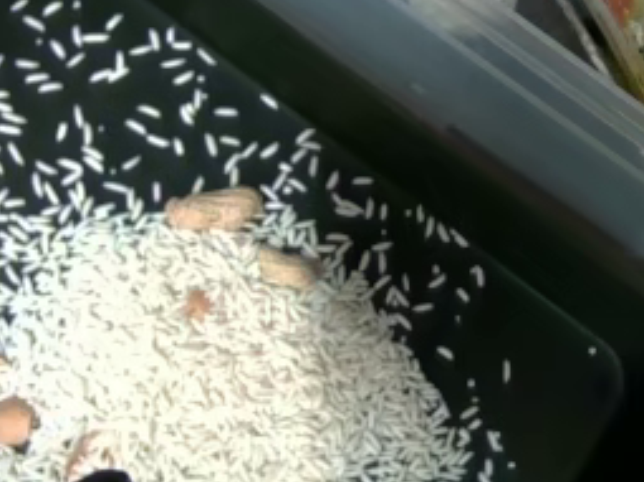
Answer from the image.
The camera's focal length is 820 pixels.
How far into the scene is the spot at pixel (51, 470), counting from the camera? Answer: Around 252 mm.
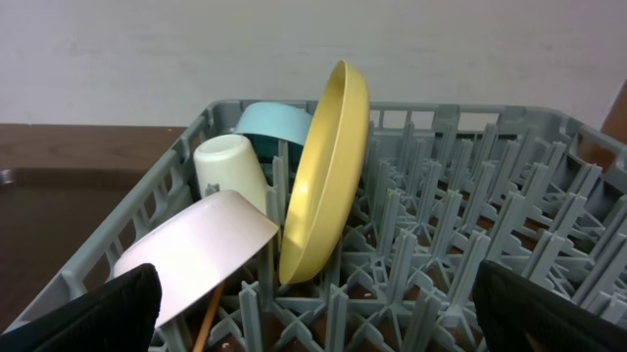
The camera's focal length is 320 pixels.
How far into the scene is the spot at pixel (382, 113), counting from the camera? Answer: Around 477 mm.
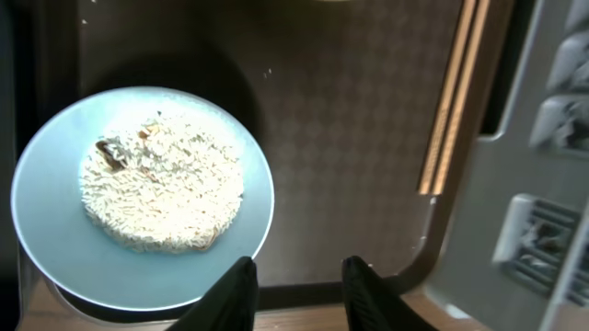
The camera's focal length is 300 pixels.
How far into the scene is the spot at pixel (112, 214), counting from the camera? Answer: Around 180 mm.
